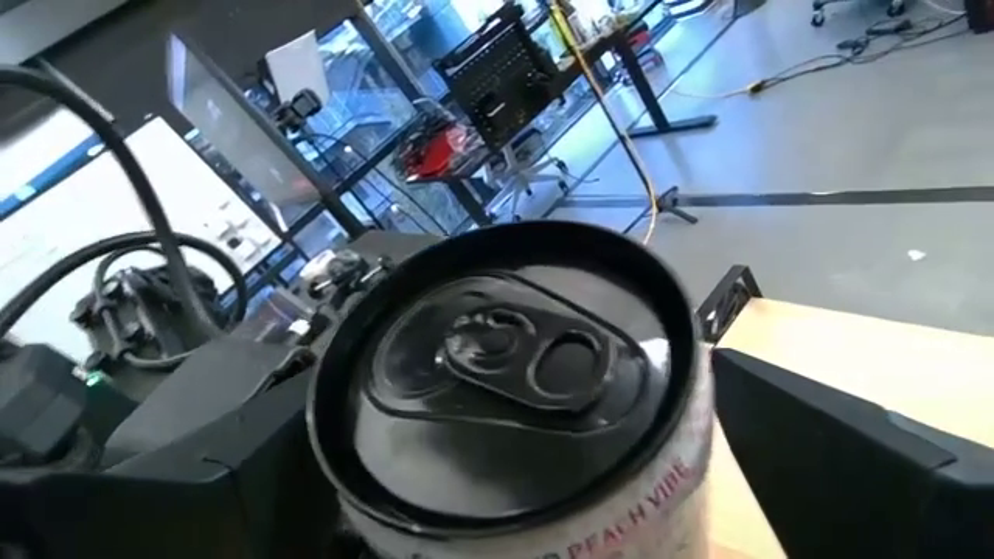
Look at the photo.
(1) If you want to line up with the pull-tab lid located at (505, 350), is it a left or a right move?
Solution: left
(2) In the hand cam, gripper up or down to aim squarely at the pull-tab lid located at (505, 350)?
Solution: up
